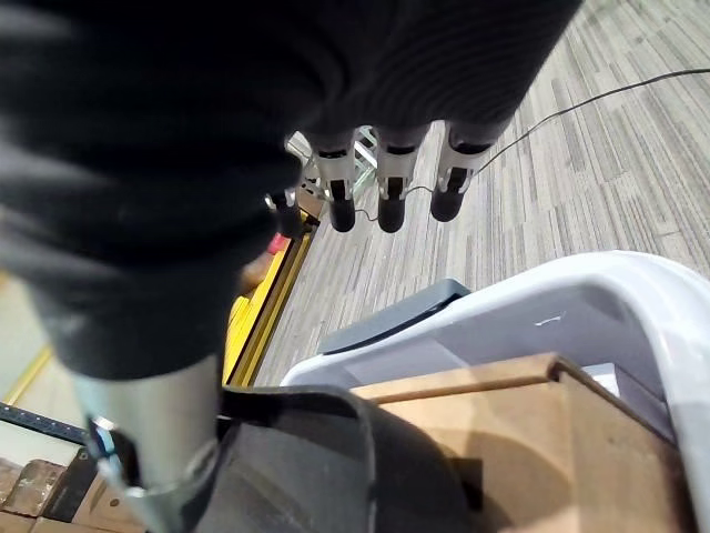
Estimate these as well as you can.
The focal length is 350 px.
What's the depth to point (124, 173)? Round it.
0.08m.
What's the depth to point (646, 183)? Round it.
0.68m.
What's the depth to point (434, 270)? Round it.
0.99m.
What's the depth to point (681, 71)? Round it.
0.74m.
